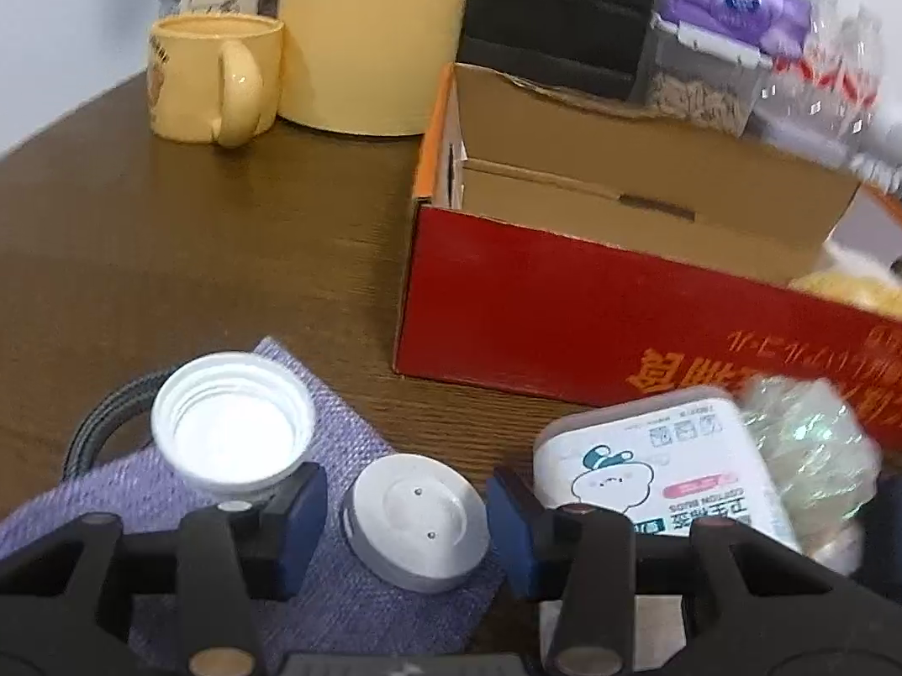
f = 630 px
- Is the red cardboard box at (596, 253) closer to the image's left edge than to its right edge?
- No.
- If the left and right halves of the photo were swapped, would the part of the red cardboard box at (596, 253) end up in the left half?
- Yes.
